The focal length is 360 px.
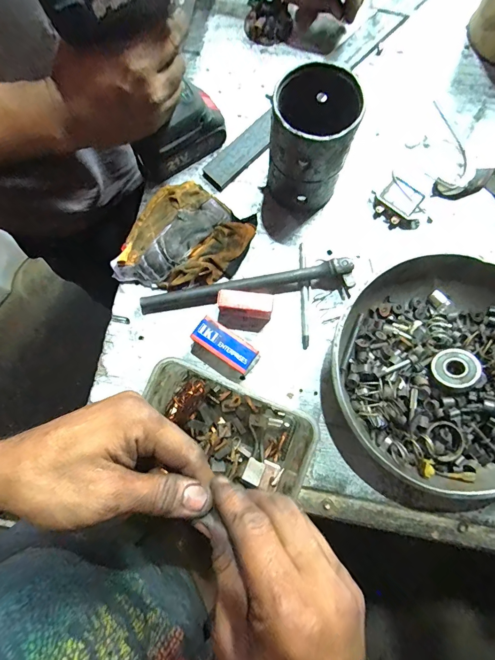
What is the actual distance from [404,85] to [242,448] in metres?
0.54

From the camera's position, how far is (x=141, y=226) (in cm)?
46.2

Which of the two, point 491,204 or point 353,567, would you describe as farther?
point 353,567

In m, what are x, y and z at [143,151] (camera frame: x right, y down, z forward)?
(-0.122, -0.211, 0.421)

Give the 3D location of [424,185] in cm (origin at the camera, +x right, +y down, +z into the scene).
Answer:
(23.0, -18.8, 46.5)

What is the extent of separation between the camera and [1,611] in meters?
0.22

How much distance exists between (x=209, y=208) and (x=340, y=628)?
0.42m

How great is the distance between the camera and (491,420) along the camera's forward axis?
373 millimetres

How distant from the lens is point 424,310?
42.6 cm

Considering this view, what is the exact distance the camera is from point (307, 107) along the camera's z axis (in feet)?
1.26

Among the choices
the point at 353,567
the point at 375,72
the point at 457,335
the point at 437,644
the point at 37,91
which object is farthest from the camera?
the point at 353,567

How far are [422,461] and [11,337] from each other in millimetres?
1632

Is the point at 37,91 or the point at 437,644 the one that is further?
the point at 437,644

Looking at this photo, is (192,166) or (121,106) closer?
(121,106)

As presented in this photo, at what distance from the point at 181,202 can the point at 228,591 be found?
0.41 m

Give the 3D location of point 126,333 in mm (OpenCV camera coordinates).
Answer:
(-150, 4, 442)

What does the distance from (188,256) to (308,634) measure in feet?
1.23

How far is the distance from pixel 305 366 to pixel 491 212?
0.31 metres

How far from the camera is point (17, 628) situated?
21.5cm

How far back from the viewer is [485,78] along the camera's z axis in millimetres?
500

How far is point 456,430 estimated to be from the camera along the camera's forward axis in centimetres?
37.3

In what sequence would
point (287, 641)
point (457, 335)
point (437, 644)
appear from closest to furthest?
point (287, 641) < point (457, 335) < point (437, 644)

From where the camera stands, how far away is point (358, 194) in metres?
0.47
